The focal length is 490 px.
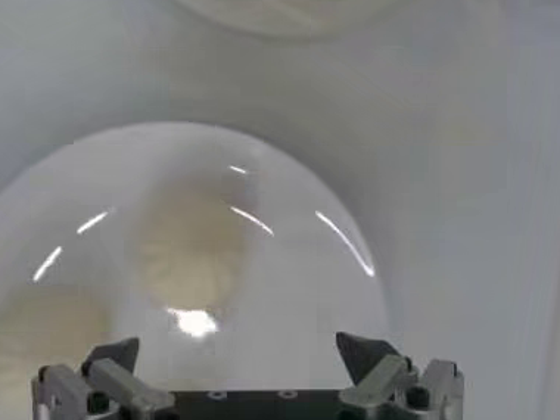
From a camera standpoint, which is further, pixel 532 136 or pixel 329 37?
pixel 532 136

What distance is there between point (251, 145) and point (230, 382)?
0.559 ft

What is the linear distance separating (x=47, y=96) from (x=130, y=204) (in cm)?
8.9

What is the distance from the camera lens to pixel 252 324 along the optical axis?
35.3 cm

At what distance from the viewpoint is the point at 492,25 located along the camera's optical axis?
44.1cm

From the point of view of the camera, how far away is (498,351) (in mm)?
441

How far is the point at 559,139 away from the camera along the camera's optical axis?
1.530ft

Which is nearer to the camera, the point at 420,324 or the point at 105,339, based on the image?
the point at 105,339

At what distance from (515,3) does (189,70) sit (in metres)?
0.295

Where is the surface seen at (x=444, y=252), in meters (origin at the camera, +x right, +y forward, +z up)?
(0.134, 0.421, -0.036)

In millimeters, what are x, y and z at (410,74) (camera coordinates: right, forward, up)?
(103, 411, 108)

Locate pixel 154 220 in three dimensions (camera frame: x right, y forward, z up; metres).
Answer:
(-0.086, 0.324, -0.007)

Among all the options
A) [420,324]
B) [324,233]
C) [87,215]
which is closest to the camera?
[87,215]

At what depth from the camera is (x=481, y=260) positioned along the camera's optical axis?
17.10 inches

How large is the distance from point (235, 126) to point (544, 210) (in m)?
0.292

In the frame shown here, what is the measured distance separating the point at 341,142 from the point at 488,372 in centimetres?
23.9

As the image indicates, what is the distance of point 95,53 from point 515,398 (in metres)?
0.448

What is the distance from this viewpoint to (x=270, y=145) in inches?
14.34

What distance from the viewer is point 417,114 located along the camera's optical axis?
412mm

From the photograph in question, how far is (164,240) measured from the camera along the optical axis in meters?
0.328

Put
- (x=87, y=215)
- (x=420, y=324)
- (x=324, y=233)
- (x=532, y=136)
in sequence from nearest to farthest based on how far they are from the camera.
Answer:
(x=87, y=215)
(x=324, y=233)
(x=420, y=324)
(x=532, y=136)

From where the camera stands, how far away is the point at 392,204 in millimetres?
402
